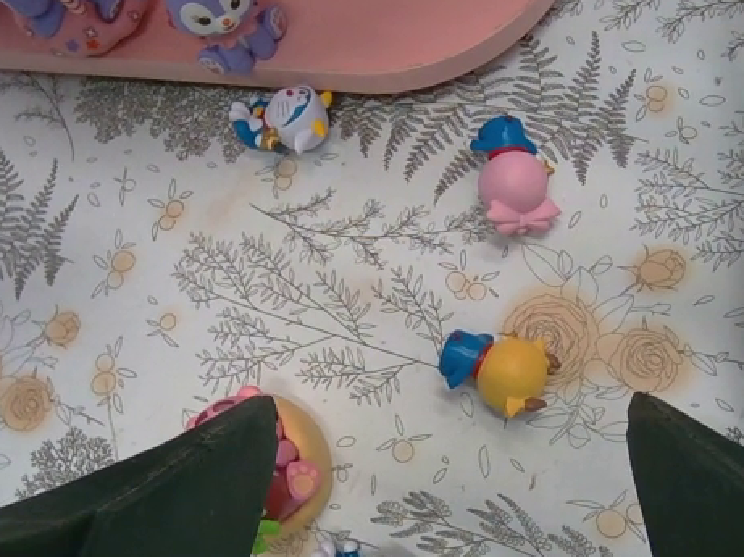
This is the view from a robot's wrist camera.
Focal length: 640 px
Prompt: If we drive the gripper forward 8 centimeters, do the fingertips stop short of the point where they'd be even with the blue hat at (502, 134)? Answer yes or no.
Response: Yes

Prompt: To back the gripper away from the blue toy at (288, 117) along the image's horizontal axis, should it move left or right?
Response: right

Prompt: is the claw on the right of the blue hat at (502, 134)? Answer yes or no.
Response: No

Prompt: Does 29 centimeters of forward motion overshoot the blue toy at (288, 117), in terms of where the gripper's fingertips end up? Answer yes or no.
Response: Yes

